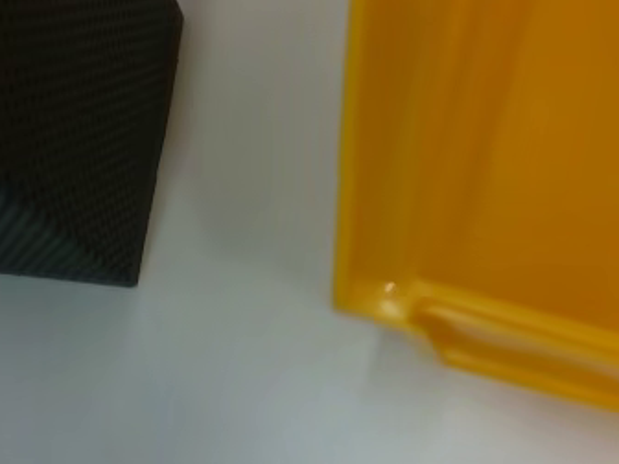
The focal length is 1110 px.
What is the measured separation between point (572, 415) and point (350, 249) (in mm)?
88

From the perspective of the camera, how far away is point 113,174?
241 millimetres

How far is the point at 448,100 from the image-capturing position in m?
0.193

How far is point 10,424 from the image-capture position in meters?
0.260

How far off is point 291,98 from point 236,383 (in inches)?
2.80

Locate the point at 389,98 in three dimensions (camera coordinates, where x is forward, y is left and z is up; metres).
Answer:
(0.163, -0.012, 0.019)

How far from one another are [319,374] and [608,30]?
0.345 ft

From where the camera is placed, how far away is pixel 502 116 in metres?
0.263

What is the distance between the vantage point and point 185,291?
26.3 cm

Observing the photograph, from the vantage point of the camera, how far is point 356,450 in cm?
24.8

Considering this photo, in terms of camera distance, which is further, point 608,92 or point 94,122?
point 608,92

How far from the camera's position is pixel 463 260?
0.841 feet

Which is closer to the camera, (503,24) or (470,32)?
(470,32)

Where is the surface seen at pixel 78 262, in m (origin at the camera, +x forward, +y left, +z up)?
(0.243, 0.051, -0.007)

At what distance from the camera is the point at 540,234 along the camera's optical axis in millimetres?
255

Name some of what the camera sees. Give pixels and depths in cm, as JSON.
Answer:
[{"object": "yellow trash can", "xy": [588, 100], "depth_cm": 26.3}]

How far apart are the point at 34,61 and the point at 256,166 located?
0.274 ft

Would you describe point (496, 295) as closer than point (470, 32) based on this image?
No
